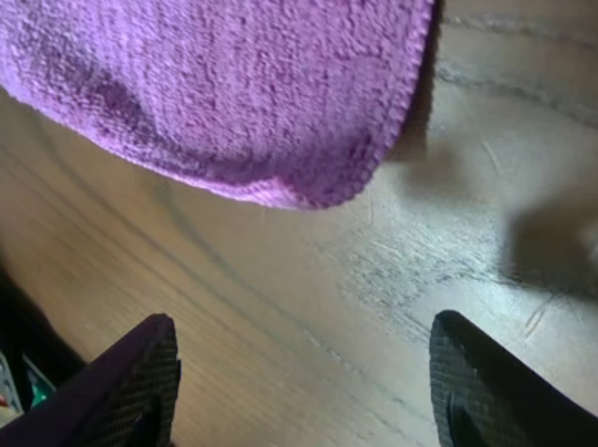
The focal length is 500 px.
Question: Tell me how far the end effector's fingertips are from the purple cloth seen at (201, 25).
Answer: It measures 3.3 inches.

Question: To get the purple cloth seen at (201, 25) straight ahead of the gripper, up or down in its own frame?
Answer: It's up in the gripper's frame.

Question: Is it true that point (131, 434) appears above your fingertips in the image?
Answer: No.

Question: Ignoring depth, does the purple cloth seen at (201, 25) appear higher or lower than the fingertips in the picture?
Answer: The purple cloth seen at (201, 25) is higher in the picture.

